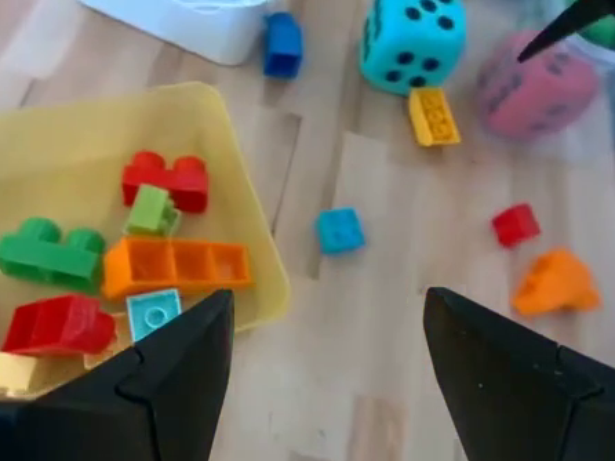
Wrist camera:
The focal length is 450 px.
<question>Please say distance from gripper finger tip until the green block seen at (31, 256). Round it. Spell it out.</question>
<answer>Twenty-six centimetres.</answer>
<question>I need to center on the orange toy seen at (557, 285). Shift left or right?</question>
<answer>Right.</answer>
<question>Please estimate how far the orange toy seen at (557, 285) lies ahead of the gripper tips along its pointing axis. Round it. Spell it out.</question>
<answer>Twenty-five centimetres.</answer>
